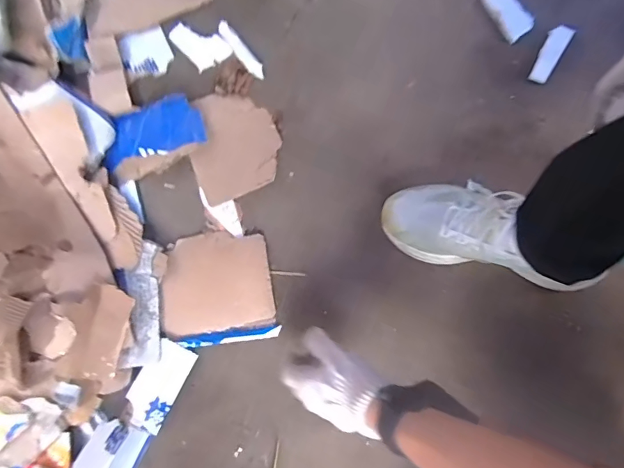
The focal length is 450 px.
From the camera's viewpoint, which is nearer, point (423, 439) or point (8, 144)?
point (423, 439)

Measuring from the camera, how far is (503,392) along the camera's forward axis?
58.2cm

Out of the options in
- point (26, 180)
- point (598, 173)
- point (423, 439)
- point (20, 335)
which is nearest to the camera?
point (423, 439)

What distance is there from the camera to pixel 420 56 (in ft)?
2.330

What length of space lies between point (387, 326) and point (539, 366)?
0.207 meters

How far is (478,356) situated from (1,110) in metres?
0.726

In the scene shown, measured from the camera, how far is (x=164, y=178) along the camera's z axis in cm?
67.5

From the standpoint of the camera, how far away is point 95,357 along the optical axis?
56.7cm

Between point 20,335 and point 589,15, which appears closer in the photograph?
point 20,335

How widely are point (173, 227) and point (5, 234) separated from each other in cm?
20.0

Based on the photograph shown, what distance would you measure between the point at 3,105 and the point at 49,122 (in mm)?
62

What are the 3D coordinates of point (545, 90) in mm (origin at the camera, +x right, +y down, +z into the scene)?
(351, -215, 665)

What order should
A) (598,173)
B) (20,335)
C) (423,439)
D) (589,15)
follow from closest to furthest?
(423,439)
(598,173)
(20,335)
(589,15)

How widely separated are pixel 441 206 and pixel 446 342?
187mm

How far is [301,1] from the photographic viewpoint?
721 millimetres

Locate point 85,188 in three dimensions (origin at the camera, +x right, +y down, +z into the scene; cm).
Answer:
(-30.9, -6.2, 61.4)

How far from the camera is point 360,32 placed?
2.369 feet

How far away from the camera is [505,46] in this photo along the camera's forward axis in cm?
69.3

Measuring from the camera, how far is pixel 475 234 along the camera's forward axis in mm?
546

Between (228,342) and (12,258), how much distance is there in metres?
0.274

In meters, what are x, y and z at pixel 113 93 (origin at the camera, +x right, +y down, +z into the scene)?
(-0.298, -0.210, 0.675)

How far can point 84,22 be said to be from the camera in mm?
699
